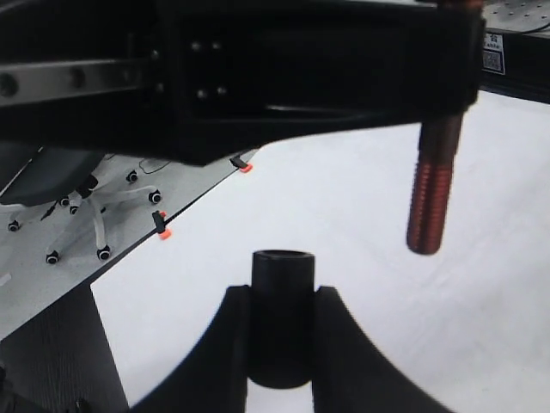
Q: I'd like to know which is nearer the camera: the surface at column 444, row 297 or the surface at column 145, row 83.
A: surface at column 145, row 83
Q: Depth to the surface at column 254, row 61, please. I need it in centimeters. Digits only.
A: 9.6
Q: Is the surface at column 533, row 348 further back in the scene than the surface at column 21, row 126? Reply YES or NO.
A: YES.
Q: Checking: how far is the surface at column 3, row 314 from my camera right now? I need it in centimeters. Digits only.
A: 211.6
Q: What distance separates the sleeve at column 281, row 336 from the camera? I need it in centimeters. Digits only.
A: 10.9
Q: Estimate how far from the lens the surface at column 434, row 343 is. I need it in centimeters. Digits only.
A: 37.2
